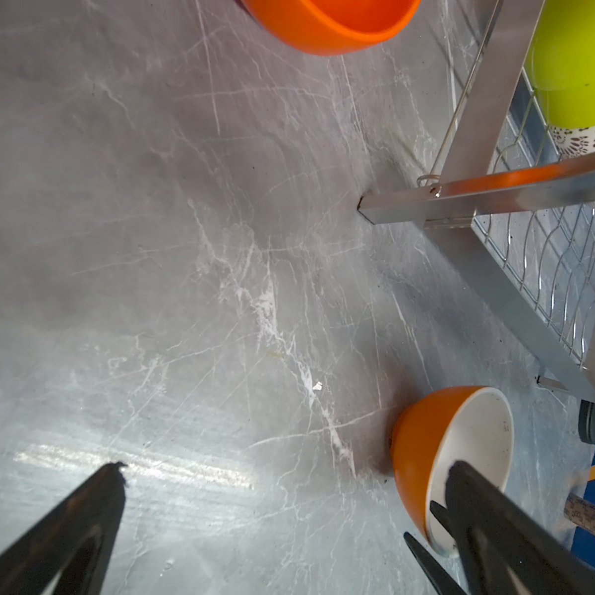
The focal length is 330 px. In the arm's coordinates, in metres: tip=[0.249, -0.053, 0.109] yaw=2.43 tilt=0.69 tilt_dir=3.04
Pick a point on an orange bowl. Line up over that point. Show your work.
Orange bowl: pixel (326, 28)
Going straight down, the gripper lands at: (184, 378)
Error right in the image ~ 0.043 m
Error up in the image ~ 0.146 m
Image right, in the arm's axes = (cos(yaw), sin(yaw)) = (cos(2.43), sin(2.43)) = (-0.757, 0.653)
Image up, in the arm's axes = (-sin(yaw), cos(yaw)) = (-0.653, -0.757)
Move = error right * image right + error up * image up = 0.043 * (-0.757, 0.653) + 0.146 * (-0.653, -0.757) = (-0.128, -0.082) m
Target = tip + move = (0.249, -0.053) + (-0.128, -0.082) = (0.121, -0.135) m
Length of the move = sqrt((-0.128)**2 + (-0.082)**2) = 0.152 m
Lined up before the move (within 0.02 m)? 0.152 >= 0.02, so no
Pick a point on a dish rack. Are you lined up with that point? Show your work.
Dish rack: pixel (531, 249)
Going straight down, the gripper lands at: (184, 378)
Error right in the image ~ 0.403 m
Error up in the image ~ 0.067 m
Image right, in the arm's axes = (cos(yaw), sin(yaw)) = (cos(2.43), sin(2.43)) = (-0.757, 0.653)
Image up, in the arm's axes = (-sin(yaw), cos(yaw)) = (-0.653, -0.757)
Move = error right * image right + error up * image up = 0.403 * (-0.757, 0.653) + 0.067 * (-0.653, -0.757) = (-0.349, 0.212) m
Target = tip + move = (0.249, -0.053) + (-0.349, 0.212) = (-0.100, 0.159) m
Length of the move = sqrt((-0.349)**2 + 0.212**2) = 0.408 m
Lined up (within 0.02 m)? 0.408 >= 0.02, so no
